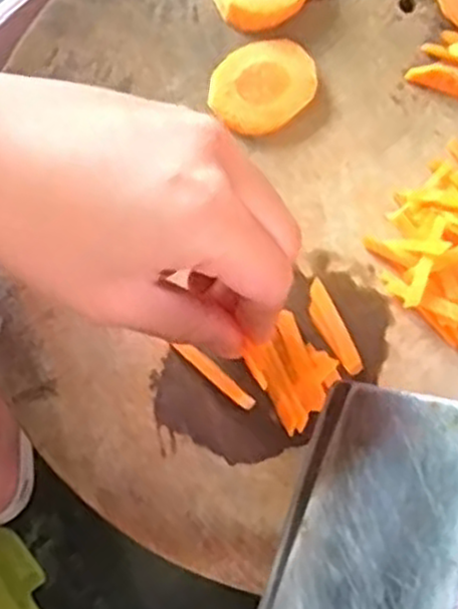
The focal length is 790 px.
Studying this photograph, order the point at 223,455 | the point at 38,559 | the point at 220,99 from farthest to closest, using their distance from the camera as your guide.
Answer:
the point at 38,559 > the point at 220,99 > the point at 223,455

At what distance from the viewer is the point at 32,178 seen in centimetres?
24.6

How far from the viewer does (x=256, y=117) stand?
1.214ft

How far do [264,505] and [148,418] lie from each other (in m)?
0.061

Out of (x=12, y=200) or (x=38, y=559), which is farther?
(x=38, y=559)

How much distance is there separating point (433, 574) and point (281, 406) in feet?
0.340

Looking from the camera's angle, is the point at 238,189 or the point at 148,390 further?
the point at 148,390

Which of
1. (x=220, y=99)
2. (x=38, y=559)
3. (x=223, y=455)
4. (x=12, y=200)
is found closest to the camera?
(x=12, y=200)

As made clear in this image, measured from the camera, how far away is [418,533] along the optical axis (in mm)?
253

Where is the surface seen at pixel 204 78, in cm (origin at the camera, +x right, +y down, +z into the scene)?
(-1.1, -10.4, 37.6)

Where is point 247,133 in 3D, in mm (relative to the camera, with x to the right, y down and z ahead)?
(8, -78, 370)

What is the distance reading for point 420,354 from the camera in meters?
0.340

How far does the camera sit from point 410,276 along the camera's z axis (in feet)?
1.117

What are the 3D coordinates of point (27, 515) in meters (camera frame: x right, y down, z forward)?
(-0.203, 0.212, 0.780)

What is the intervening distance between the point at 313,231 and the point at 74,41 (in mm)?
146

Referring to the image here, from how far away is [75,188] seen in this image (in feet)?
0.812

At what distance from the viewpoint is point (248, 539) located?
0.319 meters

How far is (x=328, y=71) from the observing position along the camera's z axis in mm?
378

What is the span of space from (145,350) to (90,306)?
0.074 meters

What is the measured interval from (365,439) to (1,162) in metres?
0.156

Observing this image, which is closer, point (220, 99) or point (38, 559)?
point (220, 99)

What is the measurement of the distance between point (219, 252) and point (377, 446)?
9.0 cm

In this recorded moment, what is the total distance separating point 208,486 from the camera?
0.323m
